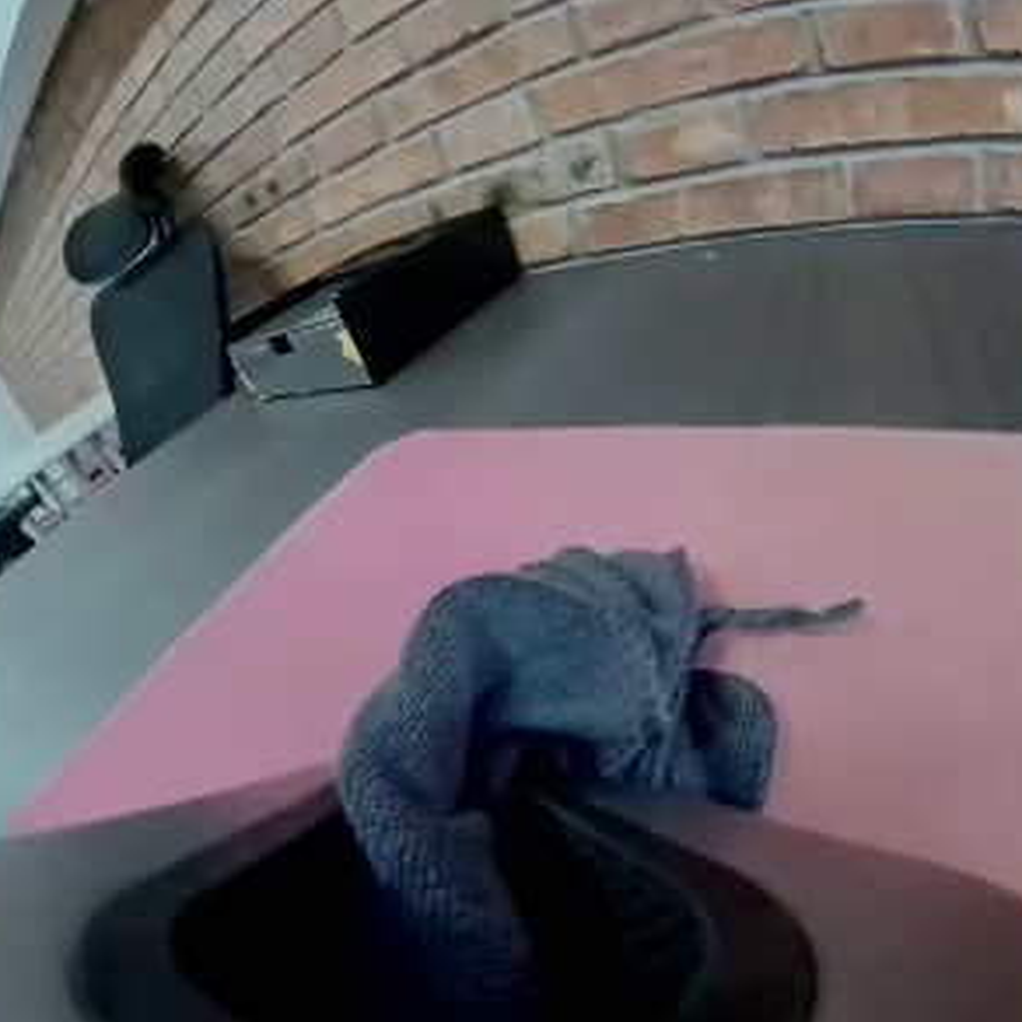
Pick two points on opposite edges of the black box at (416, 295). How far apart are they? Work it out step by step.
True span ≈ 30.6 cm
Edge pixels: (243, 383), (512, 248)
Apparent span = √((512 − 243)² + (383 − 248)²) = 301 px
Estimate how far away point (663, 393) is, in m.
0.240
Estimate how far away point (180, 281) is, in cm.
72.3
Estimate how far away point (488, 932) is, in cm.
7.6
